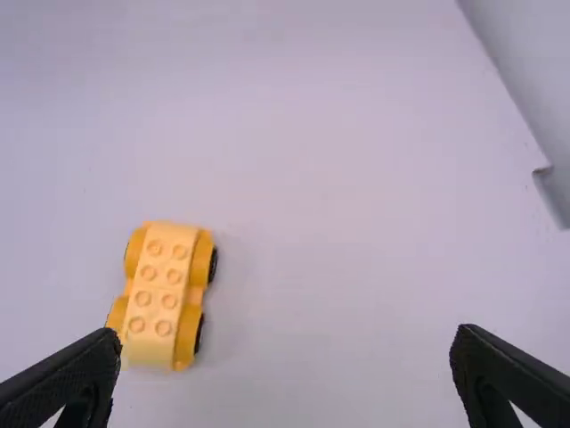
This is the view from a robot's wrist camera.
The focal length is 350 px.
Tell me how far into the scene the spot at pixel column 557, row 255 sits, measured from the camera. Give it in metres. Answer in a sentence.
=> Its depth is about 0.324 m.
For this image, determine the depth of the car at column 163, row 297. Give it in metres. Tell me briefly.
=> Roughly 0.214 m from the viewpoint.
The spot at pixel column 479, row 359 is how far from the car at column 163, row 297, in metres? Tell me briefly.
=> About 0.180 m apart.
